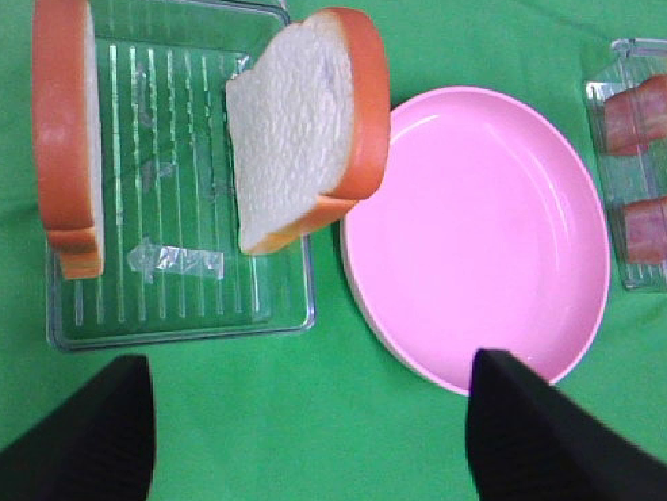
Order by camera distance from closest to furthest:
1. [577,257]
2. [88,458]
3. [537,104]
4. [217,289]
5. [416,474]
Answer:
[88,458], [217,289], [416,474], [577,257], [537,104]

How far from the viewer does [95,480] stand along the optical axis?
0.091 meters

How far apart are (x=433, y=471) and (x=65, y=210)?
292 mm

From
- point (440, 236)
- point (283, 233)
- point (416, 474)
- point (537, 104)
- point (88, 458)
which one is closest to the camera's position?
point (88, 458)

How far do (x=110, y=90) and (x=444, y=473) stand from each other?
314mm

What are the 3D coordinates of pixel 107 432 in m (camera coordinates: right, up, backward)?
(-0.032, -0.026, -0.095)

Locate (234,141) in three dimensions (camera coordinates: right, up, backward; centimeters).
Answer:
(-6.0, 6.7, -40.4)

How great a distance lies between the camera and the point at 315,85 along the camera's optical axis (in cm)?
31.9

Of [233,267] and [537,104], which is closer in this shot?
[233,267]

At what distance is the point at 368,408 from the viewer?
421 mm

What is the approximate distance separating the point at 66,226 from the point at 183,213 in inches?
5.21

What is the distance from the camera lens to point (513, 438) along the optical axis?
102mm

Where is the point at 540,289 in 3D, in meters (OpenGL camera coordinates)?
(0.148, -0.027, -0.488)

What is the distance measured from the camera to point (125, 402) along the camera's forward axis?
4.01 inches

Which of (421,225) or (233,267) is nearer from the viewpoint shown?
(233,267)

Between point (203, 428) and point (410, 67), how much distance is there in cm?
28.6

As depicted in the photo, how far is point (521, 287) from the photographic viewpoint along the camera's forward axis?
1.583 ft

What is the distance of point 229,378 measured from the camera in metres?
0.385

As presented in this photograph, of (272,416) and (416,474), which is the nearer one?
(272,416)

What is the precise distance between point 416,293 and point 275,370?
108 mm

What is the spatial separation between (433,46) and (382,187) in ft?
0.422

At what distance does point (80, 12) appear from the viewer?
0.254 m

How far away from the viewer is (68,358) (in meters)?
0.349
